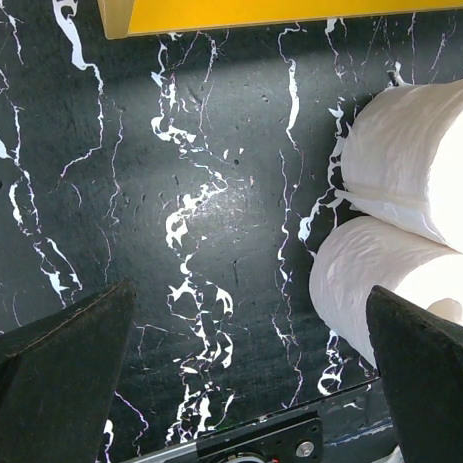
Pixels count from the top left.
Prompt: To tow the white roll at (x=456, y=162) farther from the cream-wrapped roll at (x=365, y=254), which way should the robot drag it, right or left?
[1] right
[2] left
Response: 1

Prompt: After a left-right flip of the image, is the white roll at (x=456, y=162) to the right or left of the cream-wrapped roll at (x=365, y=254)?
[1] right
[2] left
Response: 2

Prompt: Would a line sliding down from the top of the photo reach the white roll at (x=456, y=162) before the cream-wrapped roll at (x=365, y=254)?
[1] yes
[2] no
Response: 1

